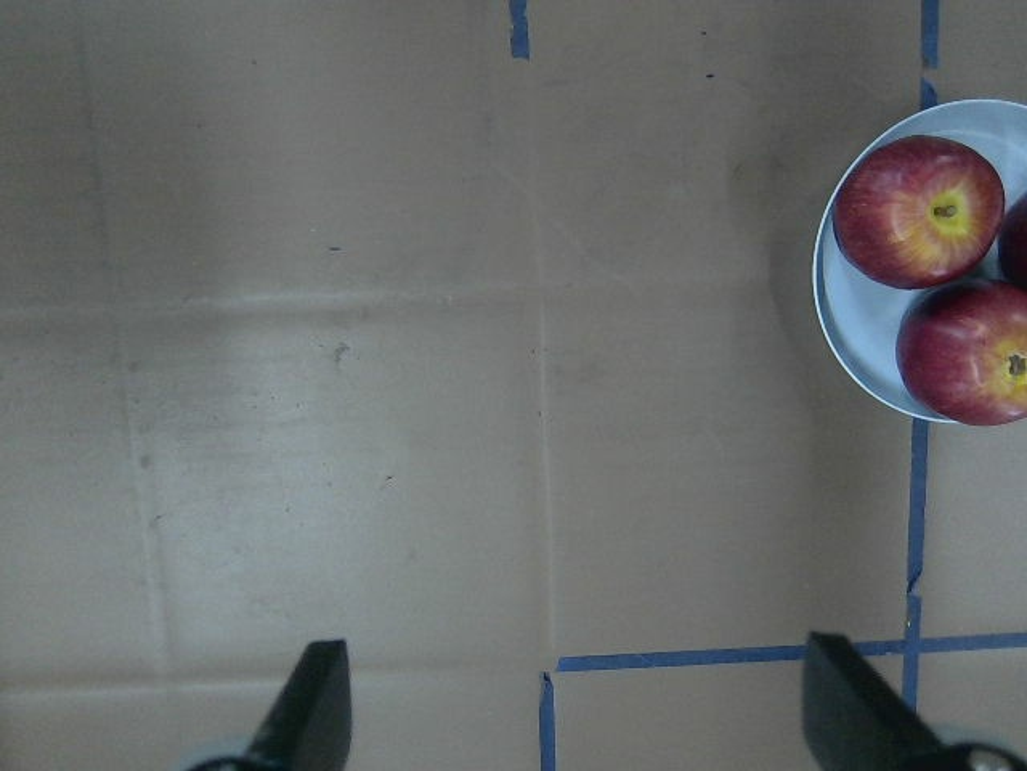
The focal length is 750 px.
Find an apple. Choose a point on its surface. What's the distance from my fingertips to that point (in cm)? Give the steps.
Where the fingertips would meet: at (572, 656), depth ≈ 16.0 cm
Apple: at (921, 204), depth ≈ 36.7 cm
Forward = object depth - fingertip depth = 36.7 - 16.0 = 20.7 cm
Right of the fingertips ≈ 18.9 cm
Down from the fingertips ≈ -14.8 cm
Total distance = sqrt(forward^2 + right^2 + down^2) = sqrt(20.7^2 + 18.9^2 + (-14.8)^2) = 31.7 cm
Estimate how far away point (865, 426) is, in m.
0.46
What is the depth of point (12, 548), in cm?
46.3
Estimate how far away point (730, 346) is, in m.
0.45
